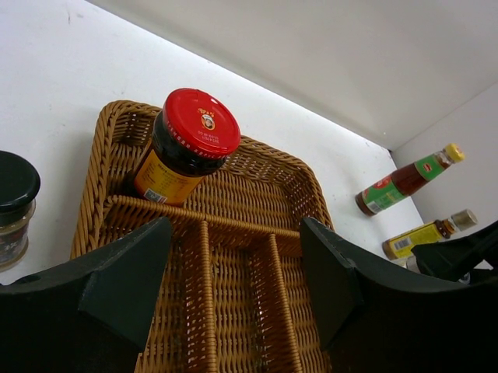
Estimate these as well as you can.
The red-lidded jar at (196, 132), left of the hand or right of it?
left

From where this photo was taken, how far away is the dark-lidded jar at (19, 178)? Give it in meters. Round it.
0.17 m

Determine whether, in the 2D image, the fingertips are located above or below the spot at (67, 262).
above

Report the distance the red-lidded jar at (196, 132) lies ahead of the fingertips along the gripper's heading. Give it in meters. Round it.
0.09 m

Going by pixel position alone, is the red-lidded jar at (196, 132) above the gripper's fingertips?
yes

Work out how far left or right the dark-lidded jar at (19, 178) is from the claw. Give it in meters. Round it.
0.13 m left

